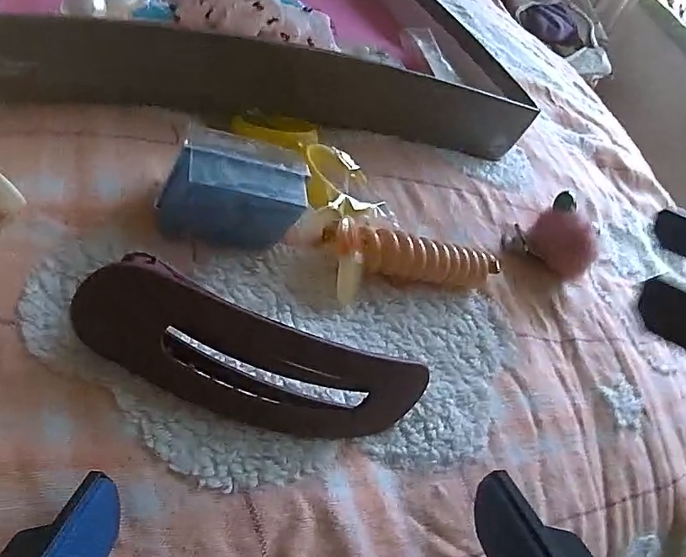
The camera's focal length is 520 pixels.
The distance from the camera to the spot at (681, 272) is 39 cm.
